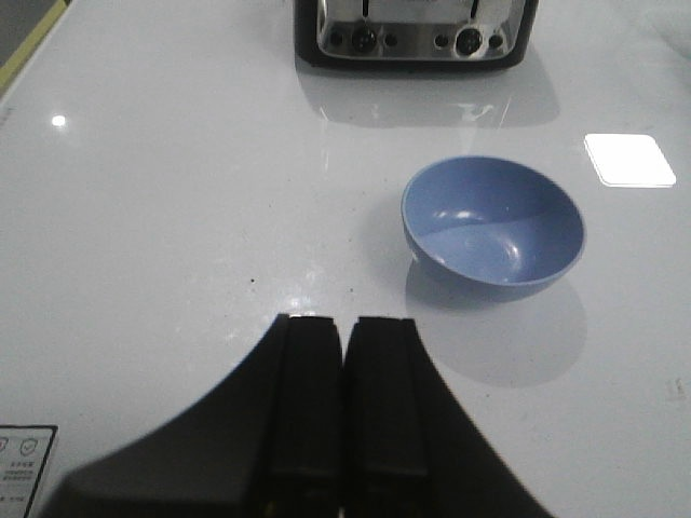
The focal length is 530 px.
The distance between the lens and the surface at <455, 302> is 16 inches.
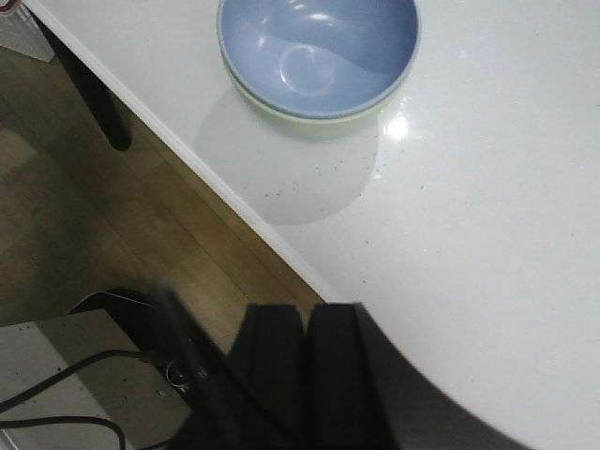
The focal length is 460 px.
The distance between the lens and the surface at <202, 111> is 14 inches.
